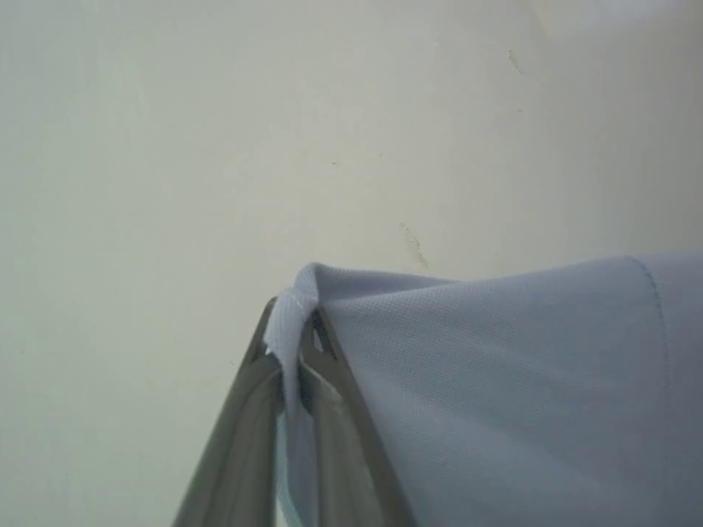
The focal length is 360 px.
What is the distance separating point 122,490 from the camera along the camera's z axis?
1.651 feet

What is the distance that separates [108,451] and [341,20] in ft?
2.730

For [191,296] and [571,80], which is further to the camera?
[571,80]

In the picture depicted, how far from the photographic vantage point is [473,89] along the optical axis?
2.248 ft

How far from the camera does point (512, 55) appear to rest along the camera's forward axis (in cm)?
71.6

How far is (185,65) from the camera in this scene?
1.809ft

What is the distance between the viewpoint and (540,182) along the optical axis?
0.662 meters

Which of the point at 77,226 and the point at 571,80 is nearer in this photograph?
the point at 77,226

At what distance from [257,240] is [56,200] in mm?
306

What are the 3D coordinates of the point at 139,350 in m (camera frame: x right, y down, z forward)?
(-0.341, 0.141, 0.531)

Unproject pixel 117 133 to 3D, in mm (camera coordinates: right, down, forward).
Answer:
(-354, -199, 506)

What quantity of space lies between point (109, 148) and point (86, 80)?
0.117 m

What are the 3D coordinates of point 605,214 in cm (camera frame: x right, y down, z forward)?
(44.6, -8.7, 68.3)

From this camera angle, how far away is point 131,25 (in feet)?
1.753

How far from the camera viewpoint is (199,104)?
0.547 meters

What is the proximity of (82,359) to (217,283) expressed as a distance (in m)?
0.258

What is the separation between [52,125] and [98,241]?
0.602 ft

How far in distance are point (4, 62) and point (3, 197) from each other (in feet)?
0.681

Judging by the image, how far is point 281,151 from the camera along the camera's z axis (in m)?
0.571

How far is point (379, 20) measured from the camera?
0.668 metres
